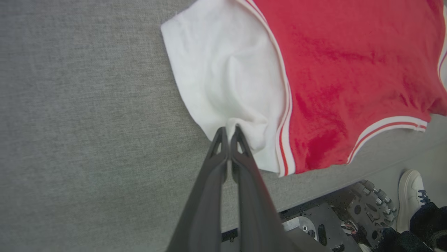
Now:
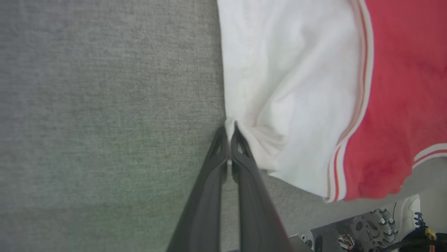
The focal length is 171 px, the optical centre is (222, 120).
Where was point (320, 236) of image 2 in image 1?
[321, 225]
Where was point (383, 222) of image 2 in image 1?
[380, 202]
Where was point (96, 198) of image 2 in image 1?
[97, 193]
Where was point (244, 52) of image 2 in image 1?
[191, 72]
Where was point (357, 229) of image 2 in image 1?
[356, 212]
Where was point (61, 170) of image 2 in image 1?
[70, 175]
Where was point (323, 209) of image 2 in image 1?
[287, 186]
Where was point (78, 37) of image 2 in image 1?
[72, 80]
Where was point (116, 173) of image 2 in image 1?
[109, 173]
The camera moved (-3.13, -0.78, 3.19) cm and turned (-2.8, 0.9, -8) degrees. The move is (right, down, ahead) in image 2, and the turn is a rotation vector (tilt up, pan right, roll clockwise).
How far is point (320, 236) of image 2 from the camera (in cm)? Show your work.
Match in image 1: (321, 225)
Lens distortion: too large to triangulate
Depth by eye ≈ 37.9 cm
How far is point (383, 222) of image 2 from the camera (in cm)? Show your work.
Match in image 1: (380, 202)
Lens distortion: too large to triangulate
Depth by eye ≈ 38.0 cm
